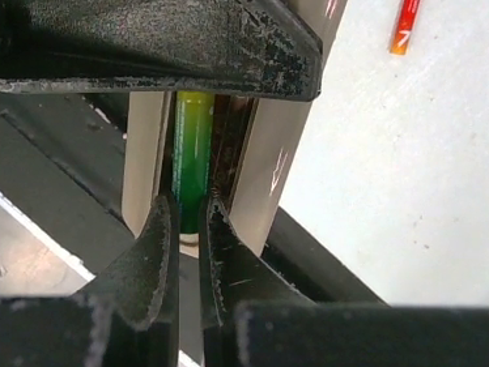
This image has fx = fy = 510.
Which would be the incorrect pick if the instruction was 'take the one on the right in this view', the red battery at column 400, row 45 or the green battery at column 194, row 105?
The green battery

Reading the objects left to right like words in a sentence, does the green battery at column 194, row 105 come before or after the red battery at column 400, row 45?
Before

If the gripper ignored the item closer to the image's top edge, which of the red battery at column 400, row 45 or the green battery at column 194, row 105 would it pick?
The green battery

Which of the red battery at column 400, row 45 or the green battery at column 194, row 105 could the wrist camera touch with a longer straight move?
The red battery

